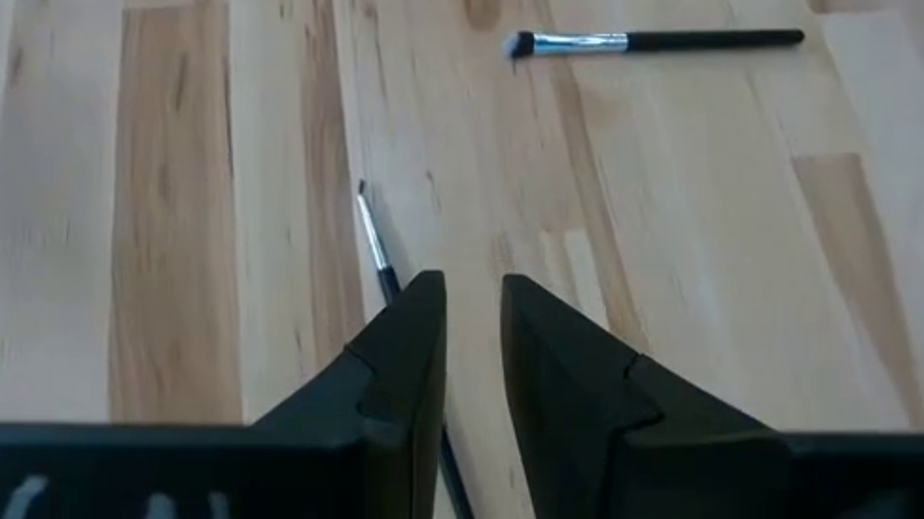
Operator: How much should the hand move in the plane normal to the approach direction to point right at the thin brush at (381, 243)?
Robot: 2.8 cm to the left, then 3.7 cm down
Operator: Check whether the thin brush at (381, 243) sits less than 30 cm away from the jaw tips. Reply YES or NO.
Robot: YES
